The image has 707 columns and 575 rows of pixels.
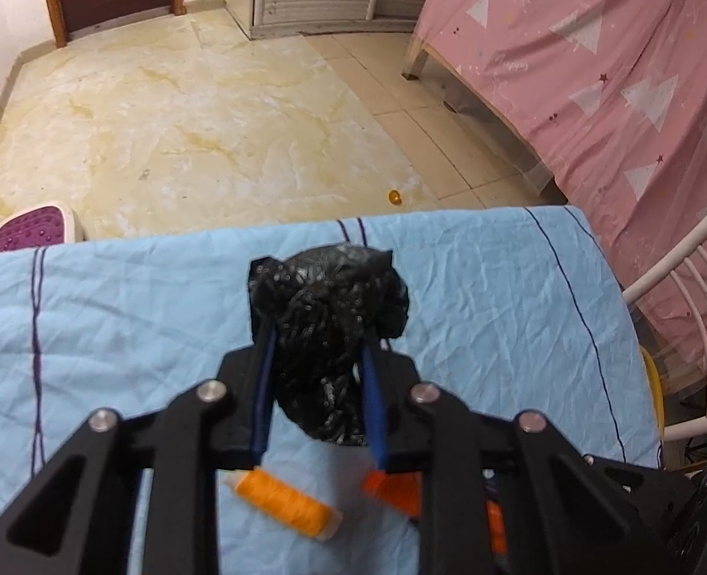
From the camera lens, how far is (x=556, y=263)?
0.259 meters

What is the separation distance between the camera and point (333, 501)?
157 mm

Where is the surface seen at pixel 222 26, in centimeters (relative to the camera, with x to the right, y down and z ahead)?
(-74.8, -152.1, 159.0)

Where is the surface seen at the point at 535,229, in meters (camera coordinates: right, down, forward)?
(0.153, -0.044, 0.268)

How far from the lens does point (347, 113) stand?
1.424 m

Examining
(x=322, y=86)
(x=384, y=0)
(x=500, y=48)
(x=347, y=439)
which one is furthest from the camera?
(x=384, y=0)

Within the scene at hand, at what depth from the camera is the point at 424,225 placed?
9.50 inches

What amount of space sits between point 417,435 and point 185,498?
0.049 metres

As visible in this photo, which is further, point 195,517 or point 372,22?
point 372,22

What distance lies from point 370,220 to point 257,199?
99.3cm

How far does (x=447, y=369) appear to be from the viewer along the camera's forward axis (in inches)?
7.97

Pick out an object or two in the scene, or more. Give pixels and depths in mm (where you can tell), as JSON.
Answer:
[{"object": "light blue tablecloth", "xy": [126, 317], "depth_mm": 167}, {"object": "pink-covered bed", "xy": [631, 38]}, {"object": "crumpled black plastic bag", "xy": [329, 317], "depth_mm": 103}, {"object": "purple footstool", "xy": [36, 232], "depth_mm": 753}]

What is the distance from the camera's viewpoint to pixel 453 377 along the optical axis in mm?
201

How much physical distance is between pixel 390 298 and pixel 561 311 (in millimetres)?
189

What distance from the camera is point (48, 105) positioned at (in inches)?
42.89

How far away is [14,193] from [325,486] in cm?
155.0

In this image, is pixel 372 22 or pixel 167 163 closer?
pixel 167 163

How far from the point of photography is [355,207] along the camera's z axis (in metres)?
1.211
